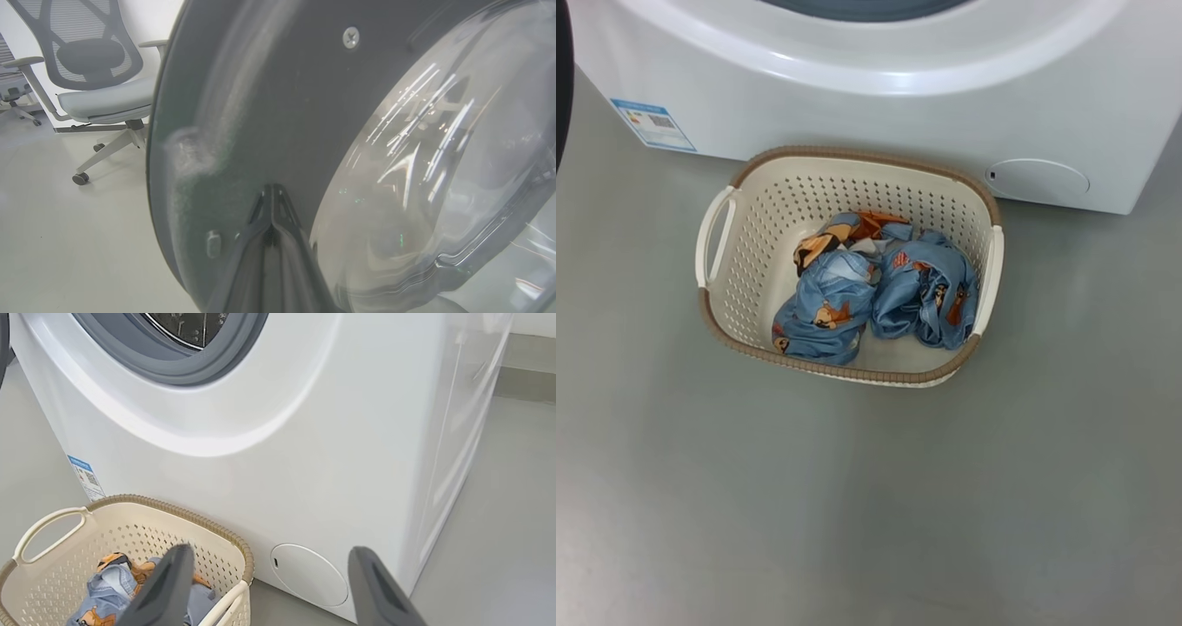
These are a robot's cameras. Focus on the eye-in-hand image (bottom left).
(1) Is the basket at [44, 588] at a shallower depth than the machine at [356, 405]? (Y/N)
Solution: N
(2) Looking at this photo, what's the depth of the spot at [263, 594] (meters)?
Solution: 0.533
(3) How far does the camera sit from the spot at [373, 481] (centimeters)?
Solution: 32.9
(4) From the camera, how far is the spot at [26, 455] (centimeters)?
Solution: 90.6
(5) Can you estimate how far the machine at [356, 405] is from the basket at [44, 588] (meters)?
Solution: 0.448
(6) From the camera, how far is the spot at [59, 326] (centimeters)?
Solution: 46.5
